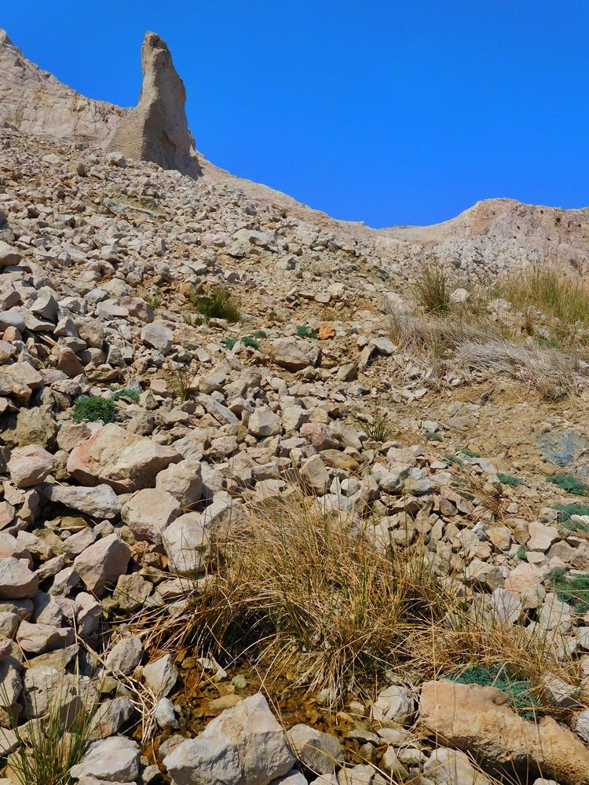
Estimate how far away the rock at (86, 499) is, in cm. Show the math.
Edge pixels: (43, 495), (117, 495)
Real span ≈ 32.6 cm
Apparent span = 117 - 43 = 74 px
Focal length ≈ 730 px
Depth = focal length * real span / apparent span = 730 * 32.6 / 74 = 321.6 cm
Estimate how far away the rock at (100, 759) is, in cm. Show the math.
Edge pixels: (71, 767), (139, 767)
Real span ≈ 18.8 cm
Apparent span = 139 - 71 = 68 px
Depth = focal length * real span / apparent span = 730 * 18.8 / 68 = 201.8 cm
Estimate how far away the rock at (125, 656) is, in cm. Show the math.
Edge pixels: (140, 640), (110, 671)
Real span ≈ 13.9 cm
Apparent span = sqrt((140 - 110)^2 + (671 - 640)^2) = 43 px
Depth = focal length * real span / apparent span = 730 * 13.9 / 43 = 236.0 cm
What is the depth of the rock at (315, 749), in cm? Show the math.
Edge pixels: (291, 748), (343, 748)
Real span ≈ 14.7 cm
Apparent span = 343 - 291 = 52 px
Depth = focal length * real span / apparent span = 730 * 14.7 / 52 = 206.4 cm
